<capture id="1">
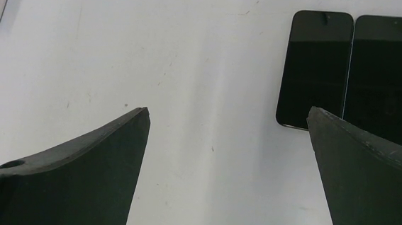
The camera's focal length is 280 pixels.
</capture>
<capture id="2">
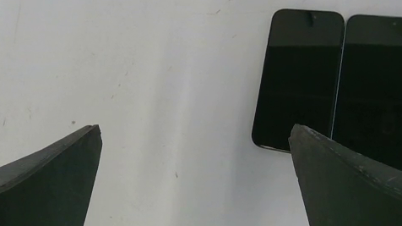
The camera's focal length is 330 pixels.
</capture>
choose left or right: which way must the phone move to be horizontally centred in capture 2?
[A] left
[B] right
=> A
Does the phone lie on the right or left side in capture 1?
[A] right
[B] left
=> A
